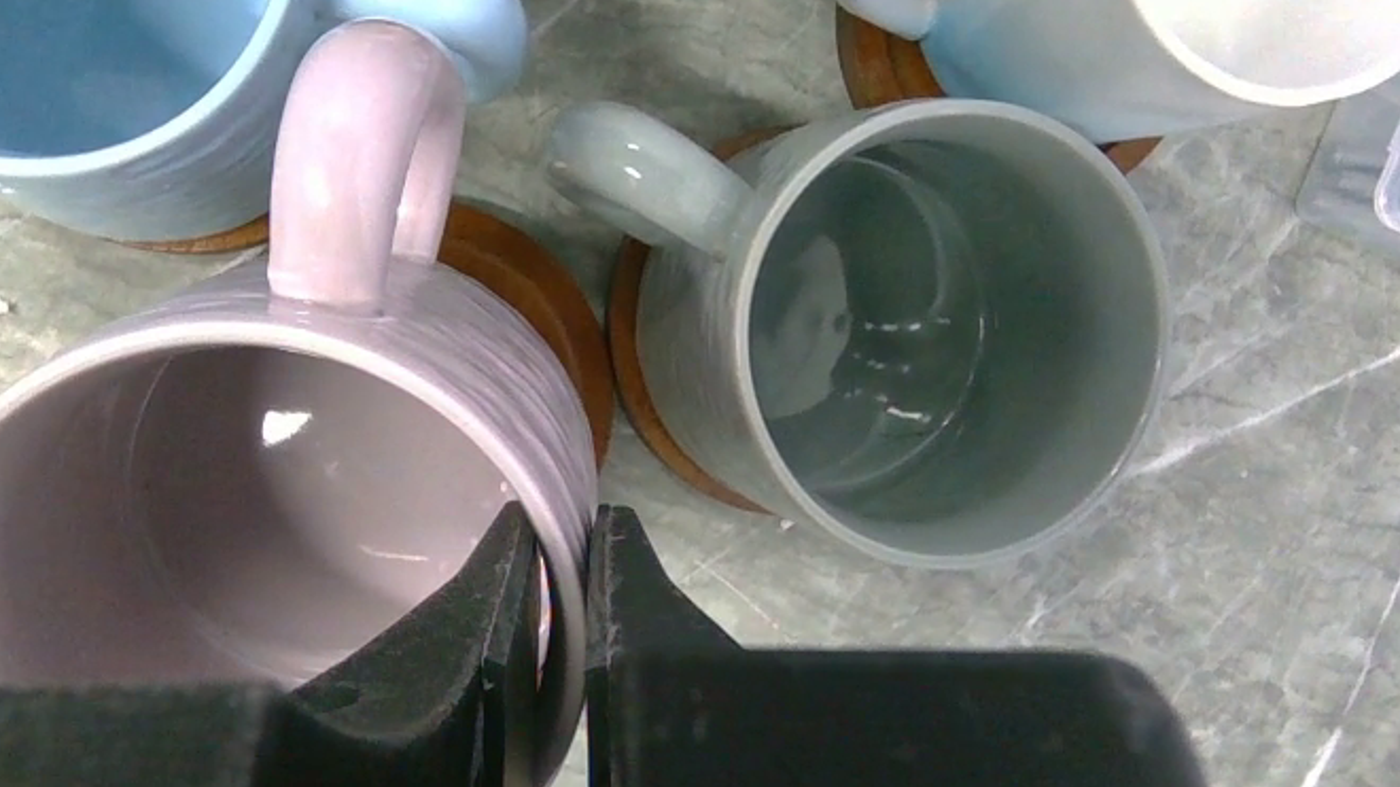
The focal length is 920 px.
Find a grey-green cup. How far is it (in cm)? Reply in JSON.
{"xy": [902, 302], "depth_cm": 26.3}
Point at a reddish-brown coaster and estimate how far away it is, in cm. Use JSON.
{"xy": [883, 62], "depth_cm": 25.3}
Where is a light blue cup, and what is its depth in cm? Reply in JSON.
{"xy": [54, 43], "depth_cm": 21.7}
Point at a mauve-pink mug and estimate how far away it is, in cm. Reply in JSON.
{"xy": [221, 488], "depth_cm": 17.6}
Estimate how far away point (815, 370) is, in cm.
26.5
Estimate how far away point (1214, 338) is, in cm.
29.3
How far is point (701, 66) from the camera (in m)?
0.257
